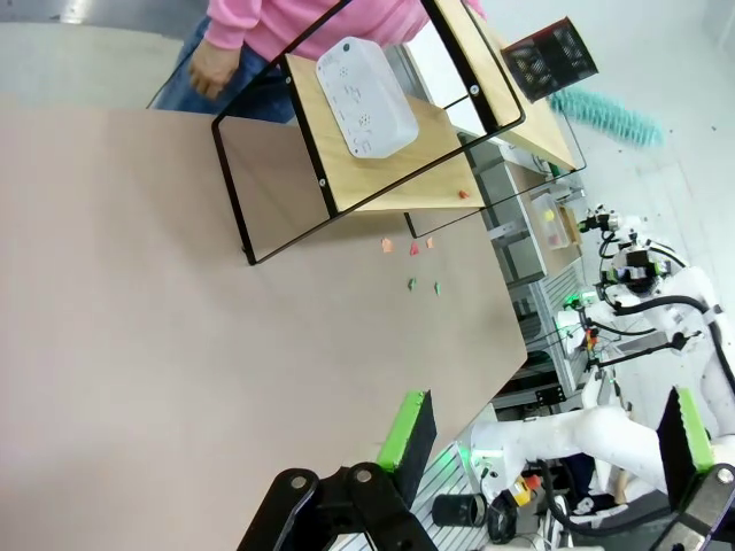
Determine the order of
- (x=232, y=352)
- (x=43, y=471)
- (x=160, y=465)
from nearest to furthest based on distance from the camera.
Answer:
(x=43, y=471) < (x=160, y=465) < (x=232, y=352)

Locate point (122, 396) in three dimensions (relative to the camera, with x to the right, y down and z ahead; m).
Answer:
(-0.255, 0.100, 0.356)

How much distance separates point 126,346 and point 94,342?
40 millimetres

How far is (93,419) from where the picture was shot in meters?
0.317

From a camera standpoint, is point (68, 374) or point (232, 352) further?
point (232, 352)

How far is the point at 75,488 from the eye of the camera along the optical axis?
271mm

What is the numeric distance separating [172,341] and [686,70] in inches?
117.22

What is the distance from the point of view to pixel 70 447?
0.930 ft

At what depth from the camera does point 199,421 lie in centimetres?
43.5

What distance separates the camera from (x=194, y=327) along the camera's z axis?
1.568 ft

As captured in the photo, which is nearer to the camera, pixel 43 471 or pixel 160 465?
pixel 43 471

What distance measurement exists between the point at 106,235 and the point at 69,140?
127 mm

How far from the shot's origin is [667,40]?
1800 mm

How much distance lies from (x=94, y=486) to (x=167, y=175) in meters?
0.405

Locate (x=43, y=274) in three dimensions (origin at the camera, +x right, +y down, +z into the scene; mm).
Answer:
(-320, -21, 308)

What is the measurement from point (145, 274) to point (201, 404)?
0.543ft

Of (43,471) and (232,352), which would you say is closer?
(43,471)

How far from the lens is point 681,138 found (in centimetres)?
191.8

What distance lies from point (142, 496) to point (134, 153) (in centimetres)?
41.1

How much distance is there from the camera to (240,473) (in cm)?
46.2

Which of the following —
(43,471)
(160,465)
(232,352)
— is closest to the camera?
(43,471)

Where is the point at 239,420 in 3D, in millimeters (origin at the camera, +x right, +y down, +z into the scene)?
(-174, 158, 494)

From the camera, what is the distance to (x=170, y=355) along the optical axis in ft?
1.417
